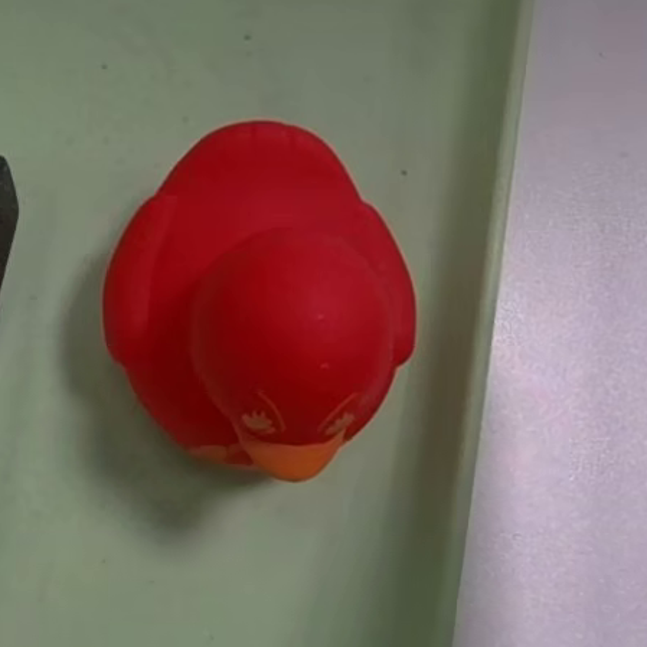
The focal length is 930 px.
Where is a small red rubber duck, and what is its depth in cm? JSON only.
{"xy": [257, 296], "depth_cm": 11.3}
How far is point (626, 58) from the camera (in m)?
0.191
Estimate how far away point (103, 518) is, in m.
0.142
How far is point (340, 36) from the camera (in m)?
0.178
